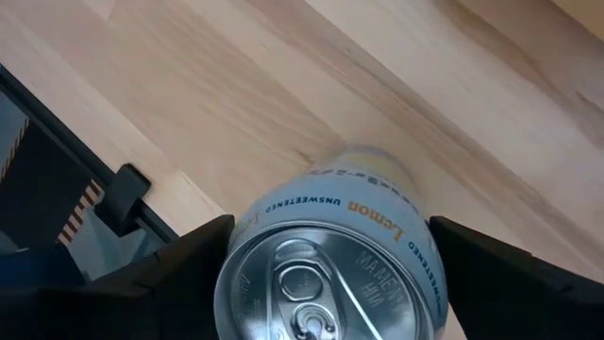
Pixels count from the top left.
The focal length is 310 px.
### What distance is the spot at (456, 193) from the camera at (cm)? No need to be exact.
The depth is 16 centimetres.

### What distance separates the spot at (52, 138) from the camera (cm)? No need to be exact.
The depth is 21 centimetres.

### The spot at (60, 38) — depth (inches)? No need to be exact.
About 8 inches from the camera.

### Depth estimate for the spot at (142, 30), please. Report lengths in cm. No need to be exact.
Depth: 18 centimetres.

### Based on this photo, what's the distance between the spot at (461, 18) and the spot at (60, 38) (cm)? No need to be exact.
The distance is about 24 centimetres.

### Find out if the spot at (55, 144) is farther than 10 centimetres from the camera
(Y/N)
Y

